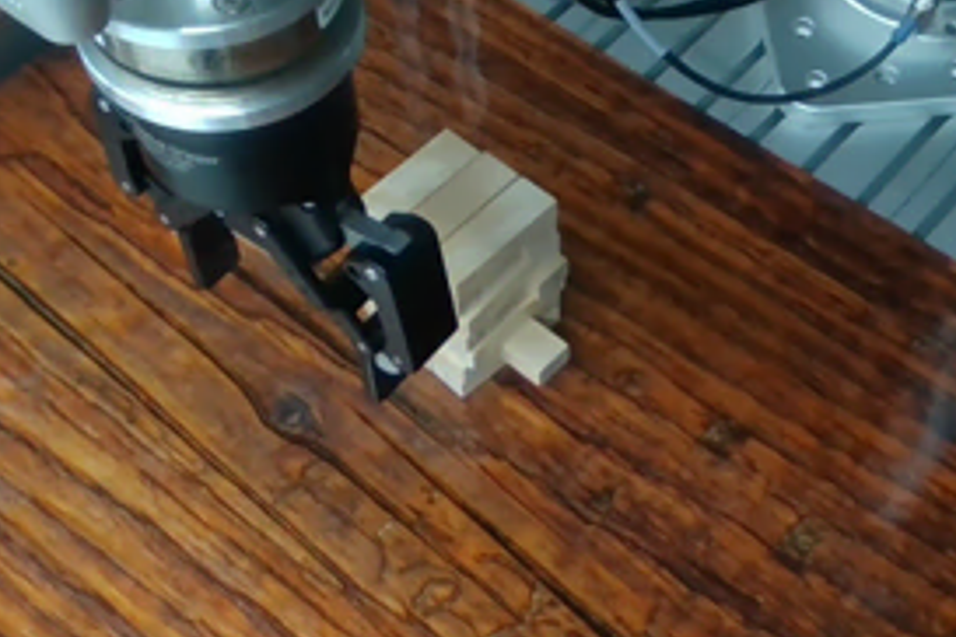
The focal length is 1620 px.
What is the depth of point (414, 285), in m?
0.558
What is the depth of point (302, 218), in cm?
54.7
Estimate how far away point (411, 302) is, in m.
0.559
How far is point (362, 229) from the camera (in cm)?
54.5
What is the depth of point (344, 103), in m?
0.530
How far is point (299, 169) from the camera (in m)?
0.524
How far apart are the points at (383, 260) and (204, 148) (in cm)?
6.9
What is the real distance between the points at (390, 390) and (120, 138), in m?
0.134
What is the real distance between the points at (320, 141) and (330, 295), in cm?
6.8
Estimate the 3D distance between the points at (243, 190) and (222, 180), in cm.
0.8
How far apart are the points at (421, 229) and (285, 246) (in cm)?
5.3
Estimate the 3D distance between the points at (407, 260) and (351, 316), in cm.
4.4
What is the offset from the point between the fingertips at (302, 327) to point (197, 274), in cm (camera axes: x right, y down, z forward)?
-4.2, -2.1, -0.1
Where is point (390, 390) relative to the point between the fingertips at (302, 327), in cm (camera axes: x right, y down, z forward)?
3.9, 2.7, -3.0
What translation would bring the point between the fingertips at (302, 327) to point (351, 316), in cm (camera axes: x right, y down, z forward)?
3.0, 0.2, -6.8
